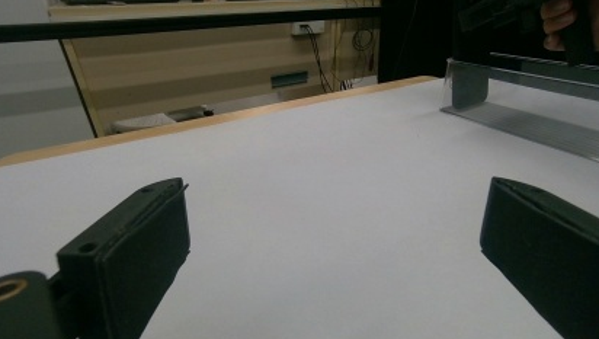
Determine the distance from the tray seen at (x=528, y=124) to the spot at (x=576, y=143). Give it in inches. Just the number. 2.0
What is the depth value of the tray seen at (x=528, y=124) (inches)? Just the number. 14.6
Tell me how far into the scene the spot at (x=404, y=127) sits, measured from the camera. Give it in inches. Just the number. 16.3
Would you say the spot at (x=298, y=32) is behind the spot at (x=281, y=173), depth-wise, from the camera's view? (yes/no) yes
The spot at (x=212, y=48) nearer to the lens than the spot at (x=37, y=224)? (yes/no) no
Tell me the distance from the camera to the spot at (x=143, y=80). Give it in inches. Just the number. 50.9
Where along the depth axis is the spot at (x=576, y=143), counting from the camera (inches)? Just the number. 13.2
